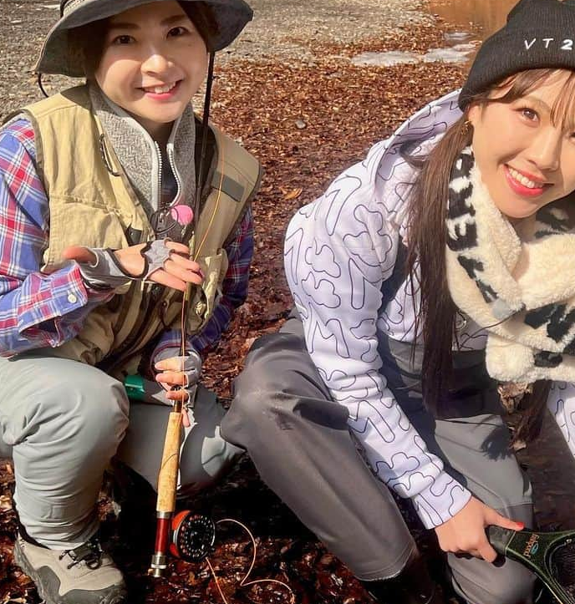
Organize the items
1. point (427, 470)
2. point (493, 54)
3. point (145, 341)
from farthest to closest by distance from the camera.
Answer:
point (145, 341)
point (427, 470)
point (493, 54)

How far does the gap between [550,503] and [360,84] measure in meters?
9.29

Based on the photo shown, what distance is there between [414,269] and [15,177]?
1.13 meters

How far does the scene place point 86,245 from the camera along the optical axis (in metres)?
2.42

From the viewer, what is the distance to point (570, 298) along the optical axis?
2019 mm

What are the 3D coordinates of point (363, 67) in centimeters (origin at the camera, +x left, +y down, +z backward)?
(-120, -365, -1296)

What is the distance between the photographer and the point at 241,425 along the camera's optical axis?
2196 mm

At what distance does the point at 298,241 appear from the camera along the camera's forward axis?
2.23m

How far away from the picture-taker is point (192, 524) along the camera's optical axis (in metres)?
2.40

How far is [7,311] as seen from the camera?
2.30m

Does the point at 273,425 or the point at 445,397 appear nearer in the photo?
the point at 273,425

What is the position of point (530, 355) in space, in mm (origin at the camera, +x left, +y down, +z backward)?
(-635, 139, -2081)

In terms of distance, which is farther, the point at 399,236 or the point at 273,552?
the point at 273,552

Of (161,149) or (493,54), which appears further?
(161,149)

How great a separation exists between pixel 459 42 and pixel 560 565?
1453 centimetres

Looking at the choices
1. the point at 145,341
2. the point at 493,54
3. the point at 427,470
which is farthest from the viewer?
the point at 145,341

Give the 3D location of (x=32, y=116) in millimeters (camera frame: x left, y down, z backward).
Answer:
(715, -518, -2405)

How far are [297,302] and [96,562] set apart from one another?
1034 millimetres

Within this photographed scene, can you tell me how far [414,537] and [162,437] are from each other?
3.10 ft

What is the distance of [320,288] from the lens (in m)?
2.15

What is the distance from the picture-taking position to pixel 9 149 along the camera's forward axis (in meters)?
2.36

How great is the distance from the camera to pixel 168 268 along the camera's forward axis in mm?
2236

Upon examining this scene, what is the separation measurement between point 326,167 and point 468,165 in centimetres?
542
